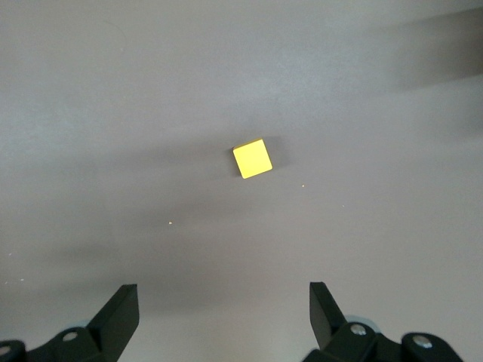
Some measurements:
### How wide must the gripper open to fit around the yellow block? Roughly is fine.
Around 5cm across.

